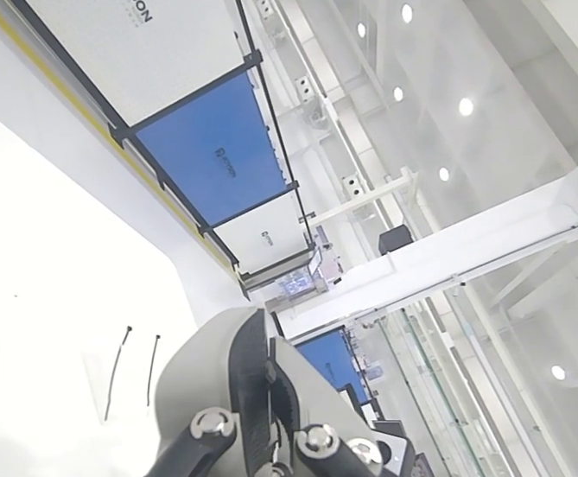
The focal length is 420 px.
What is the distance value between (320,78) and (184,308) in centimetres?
582.2

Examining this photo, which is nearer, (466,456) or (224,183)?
(224,183)

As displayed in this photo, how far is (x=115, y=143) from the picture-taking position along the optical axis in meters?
2.235

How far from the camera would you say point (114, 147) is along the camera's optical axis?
7.176 feet

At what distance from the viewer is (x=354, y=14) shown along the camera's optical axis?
19.074 feet

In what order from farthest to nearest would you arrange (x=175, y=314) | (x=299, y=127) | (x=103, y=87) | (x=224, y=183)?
(x=299, y=127) → (x=224, y=183) → (x=103, y=87) → (x=175, y=314)

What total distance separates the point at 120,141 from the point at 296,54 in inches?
163.70

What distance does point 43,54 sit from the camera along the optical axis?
182.7 cm

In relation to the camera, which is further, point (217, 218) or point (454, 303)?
point (454, 303)

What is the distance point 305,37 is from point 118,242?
6147mm

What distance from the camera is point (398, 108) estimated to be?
5448mm

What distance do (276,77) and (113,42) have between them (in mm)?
4106

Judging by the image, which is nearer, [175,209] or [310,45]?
[175,209]

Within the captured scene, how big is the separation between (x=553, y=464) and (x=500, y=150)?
3397 millimetres

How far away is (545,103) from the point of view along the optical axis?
352.1 centimetres

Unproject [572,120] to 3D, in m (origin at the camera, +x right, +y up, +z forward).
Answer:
(2.120, 0.842, 3.342)

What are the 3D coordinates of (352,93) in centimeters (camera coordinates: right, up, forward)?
(82.1, 184.0, 587.9)

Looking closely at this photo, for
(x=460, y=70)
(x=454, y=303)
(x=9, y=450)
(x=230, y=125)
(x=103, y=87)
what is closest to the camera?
(x=9, y=450)

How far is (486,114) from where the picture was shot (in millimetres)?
4061

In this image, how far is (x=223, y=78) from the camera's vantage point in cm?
229.1

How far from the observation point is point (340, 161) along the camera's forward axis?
5677 mm

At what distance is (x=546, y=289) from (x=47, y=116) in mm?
4227

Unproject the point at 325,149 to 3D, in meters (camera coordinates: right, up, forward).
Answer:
(0.475, 1.135, 5.730)
